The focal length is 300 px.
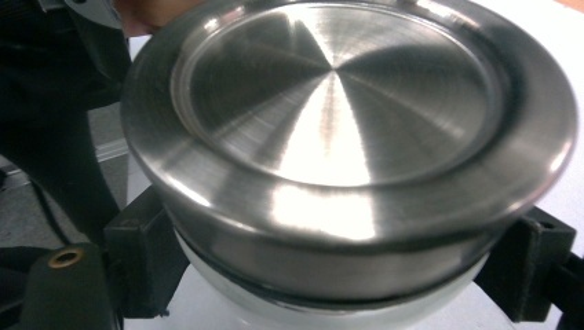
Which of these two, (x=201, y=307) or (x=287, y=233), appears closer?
(x=287, y=233)

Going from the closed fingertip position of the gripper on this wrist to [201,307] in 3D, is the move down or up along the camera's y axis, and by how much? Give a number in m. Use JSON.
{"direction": "down", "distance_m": 0.079}

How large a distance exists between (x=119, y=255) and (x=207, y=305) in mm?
133

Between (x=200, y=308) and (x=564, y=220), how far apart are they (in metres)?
0.235

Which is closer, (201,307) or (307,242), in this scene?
(307,242)

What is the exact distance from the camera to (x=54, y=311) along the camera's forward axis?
4.7 centimetres

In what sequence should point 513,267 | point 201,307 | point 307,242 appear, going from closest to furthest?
point 307,242
point 513,267
point 201,307

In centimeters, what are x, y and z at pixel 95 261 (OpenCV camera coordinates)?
(-3.7, 1.9, 5.7)

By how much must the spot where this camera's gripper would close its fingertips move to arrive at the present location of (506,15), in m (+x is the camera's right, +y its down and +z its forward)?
(0.242, -0.181, 0.234)

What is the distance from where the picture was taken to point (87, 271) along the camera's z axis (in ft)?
0.178

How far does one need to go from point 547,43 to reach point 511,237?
35.2cm

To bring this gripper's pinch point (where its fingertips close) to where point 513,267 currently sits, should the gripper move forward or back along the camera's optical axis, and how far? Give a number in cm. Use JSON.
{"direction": "back", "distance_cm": 4.5}

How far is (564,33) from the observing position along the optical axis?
0.314 meters

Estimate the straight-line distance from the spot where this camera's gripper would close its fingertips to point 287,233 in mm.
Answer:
70

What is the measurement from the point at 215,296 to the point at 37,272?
14.2cm

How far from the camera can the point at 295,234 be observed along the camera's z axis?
0.043m

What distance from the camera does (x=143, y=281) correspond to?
0.215 feet

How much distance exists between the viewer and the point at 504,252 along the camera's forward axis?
0.070 meters

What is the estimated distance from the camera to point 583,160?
0.215m

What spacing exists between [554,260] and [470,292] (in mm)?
126

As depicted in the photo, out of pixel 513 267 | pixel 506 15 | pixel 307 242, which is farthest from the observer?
pixel 506 15

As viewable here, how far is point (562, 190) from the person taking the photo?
20.4 cm

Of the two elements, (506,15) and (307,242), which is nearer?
(307,242)

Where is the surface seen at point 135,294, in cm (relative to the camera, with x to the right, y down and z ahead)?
(-3.5, 2.9, 6.6)

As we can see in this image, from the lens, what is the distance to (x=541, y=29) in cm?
32.4

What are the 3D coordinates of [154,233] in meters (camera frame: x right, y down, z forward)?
(-0.030, 0.015, 0.066)
